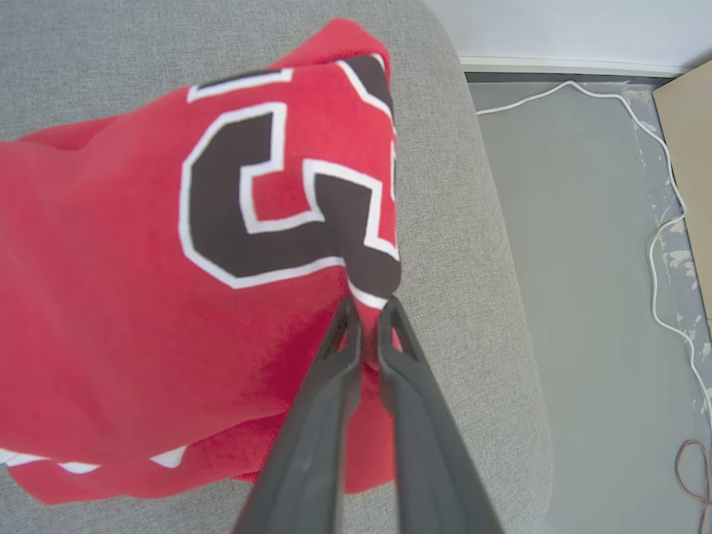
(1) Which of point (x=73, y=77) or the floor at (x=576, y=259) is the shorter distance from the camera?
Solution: point (x=73, y=77)
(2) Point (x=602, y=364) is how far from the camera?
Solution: 63.3 cm
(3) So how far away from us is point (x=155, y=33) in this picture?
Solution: 22.7 cm
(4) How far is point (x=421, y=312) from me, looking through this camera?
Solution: 25.2 cm
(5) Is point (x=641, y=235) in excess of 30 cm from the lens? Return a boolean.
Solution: true
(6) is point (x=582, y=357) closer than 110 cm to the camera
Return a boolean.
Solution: true
